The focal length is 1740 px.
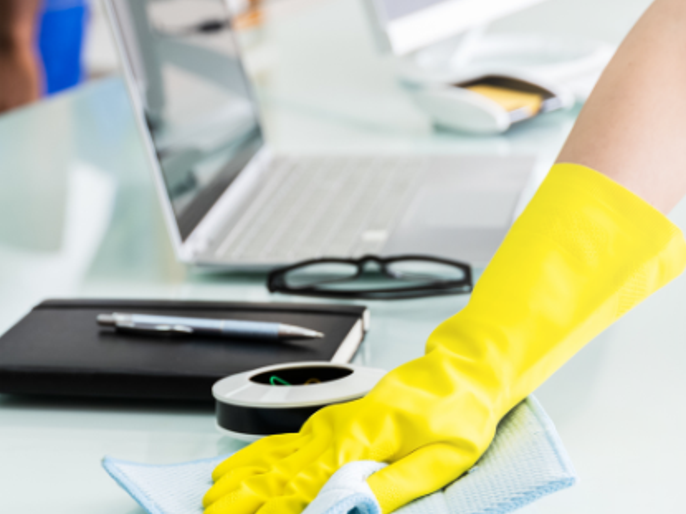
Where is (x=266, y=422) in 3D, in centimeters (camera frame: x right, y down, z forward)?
(-4, 9, 92)

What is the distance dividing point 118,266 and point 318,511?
541mm

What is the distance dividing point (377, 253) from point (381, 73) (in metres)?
0.69

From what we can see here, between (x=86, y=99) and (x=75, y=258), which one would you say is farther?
(x=86, y=99)

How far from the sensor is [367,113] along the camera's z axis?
1.76m

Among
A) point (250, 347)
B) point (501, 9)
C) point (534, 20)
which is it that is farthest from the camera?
point (534, 20)

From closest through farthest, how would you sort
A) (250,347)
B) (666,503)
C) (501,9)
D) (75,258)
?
(666,503), (250,347), (75,258), (501,9)

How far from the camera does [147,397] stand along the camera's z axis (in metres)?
0.99

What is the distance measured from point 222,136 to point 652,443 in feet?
1.94

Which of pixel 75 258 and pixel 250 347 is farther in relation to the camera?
pixel 75 258

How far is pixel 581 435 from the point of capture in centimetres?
95

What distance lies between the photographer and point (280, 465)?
0.85 metres

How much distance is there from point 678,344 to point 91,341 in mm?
361

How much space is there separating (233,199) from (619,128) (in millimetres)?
504

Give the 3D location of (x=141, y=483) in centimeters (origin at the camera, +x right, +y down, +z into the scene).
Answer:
(-10, 11, 85)

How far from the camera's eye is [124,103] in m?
1.82

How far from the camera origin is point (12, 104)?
2.17 metres

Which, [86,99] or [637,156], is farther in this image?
[86,99]

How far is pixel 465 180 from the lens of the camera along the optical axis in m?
1.45

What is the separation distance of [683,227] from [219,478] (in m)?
0.59

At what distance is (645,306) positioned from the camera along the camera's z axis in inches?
45.7

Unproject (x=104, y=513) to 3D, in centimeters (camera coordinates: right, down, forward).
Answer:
(-12, 13, 85)

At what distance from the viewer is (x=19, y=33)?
7.45 feet
